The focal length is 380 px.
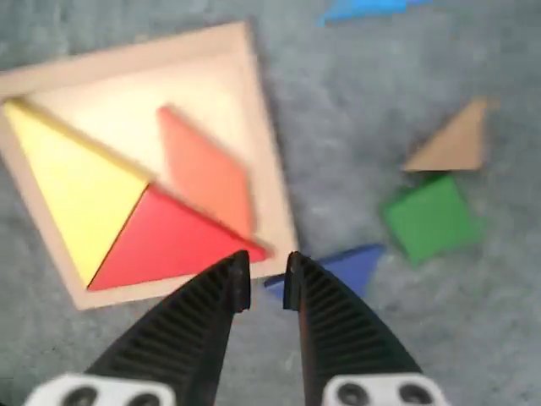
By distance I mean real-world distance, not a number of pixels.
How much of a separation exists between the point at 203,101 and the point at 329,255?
0.355 feet

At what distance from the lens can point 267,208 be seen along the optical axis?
0.207m

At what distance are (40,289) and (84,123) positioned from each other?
10.4 centimetres

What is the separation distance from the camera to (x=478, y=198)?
0.689 feet

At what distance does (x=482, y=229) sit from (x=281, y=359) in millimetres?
142

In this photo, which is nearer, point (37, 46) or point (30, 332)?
point (37, 46)

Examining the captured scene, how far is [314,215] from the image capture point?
21.0 cm

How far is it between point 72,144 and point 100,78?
0.114 ft

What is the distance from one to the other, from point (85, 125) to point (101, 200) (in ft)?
0.124

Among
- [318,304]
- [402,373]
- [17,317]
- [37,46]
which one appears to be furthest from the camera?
[17,317]

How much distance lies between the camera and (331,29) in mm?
179

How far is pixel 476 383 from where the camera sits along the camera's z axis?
0.838 ft

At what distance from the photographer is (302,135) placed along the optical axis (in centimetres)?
19.5

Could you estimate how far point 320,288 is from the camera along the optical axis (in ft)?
0.365

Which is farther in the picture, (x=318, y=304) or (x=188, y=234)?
(x=188, y=234)

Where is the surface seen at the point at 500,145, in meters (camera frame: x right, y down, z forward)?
(0.121, -0.028, 0.199)

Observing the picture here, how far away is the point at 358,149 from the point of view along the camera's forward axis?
0.651 ft

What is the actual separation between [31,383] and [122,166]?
0.162 metres

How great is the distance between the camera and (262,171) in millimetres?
200

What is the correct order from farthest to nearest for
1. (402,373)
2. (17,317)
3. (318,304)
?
1. (17,317)
2. (318,304)
3. (402,373)

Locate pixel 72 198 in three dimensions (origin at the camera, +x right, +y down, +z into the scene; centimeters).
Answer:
(-9.8, 0.0, 19.5)

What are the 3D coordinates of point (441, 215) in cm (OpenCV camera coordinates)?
(9.2, 0.9, 20.2)

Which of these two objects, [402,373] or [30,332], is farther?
[30,332]
